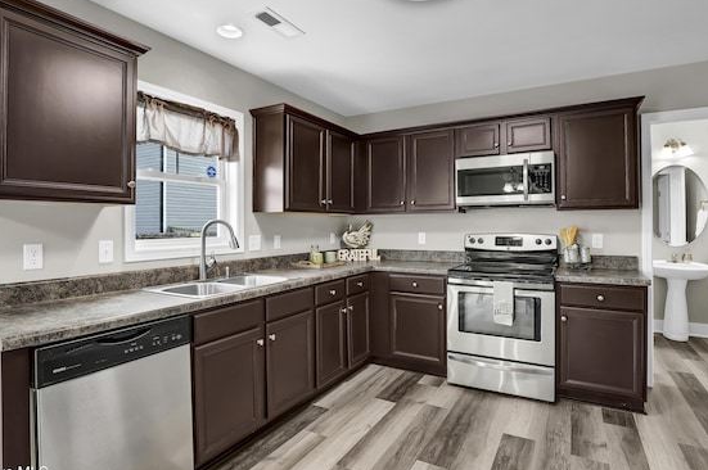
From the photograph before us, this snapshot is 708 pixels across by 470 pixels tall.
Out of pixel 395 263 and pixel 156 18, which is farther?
pixel 395 263

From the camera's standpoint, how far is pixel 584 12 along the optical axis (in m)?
2.41

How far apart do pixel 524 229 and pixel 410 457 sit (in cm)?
231

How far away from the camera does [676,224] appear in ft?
16.0

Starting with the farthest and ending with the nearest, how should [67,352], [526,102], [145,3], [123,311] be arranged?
[526,102], [145,3], [123,311], [67,352]

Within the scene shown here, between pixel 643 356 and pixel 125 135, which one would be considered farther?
pixel 643 356

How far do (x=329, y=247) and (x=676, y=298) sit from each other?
379 centimetres

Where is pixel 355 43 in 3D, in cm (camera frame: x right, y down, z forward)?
(1, -132, 276)

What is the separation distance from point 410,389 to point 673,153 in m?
4.18

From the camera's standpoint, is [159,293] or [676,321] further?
[676,321]

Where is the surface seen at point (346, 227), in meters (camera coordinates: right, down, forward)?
(-0.09, -0.08, 4.62)

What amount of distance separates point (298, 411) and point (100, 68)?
2.41 meters

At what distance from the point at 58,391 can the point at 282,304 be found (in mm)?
1328

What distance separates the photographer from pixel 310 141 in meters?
3.50

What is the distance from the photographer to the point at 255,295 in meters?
2.42

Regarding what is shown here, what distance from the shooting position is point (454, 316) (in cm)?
340

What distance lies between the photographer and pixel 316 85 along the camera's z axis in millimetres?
3625

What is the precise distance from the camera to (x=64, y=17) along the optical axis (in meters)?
1.74

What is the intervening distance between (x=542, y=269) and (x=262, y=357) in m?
2.35

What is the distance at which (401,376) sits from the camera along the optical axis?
3.58 meters

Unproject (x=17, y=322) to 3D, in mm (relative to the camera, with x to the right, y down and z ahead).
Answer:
(-1311, 342, 1567)

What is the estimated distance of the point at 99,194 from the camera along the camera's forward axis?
194 cm

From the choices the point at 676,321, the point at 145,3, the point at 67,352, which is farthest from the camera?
the point at 676,321
